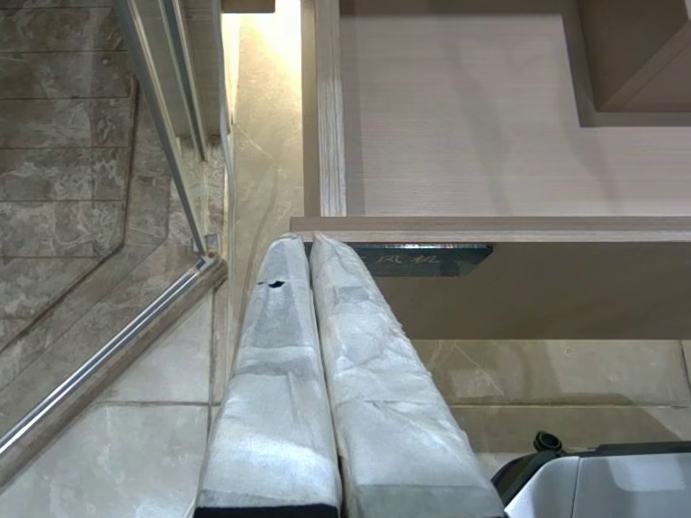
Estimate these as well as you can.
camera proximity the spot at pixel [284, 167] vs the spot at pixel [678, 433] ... the spot at pixel [678, 433]
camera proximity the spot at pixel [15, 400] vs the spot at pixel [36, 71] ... the spot at pixel [15, 400]
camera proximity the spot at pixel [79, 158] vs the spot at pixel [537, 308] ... the spot at pixel [537, 308]
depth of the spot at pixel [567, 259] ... 13.1 inches
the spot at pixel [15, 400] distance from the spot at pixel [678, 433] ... 26.9 inches
